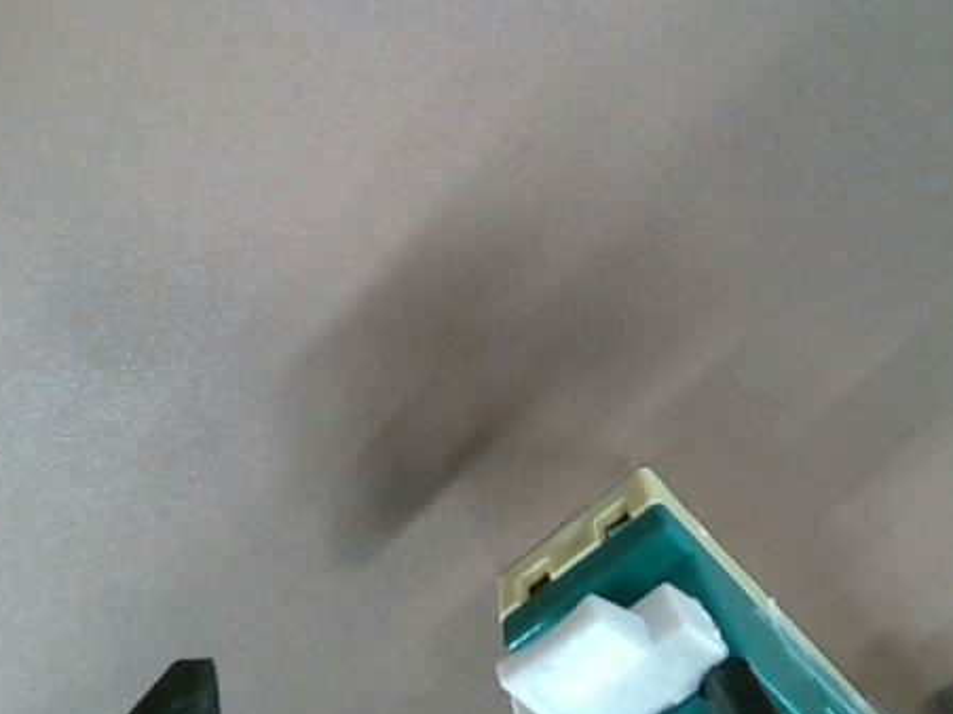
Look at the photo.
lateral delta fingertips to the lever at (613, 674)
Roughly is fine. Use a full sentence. The arm's lateral step to align the jaws with the lever at (613, 674) is 3 cm to the right.
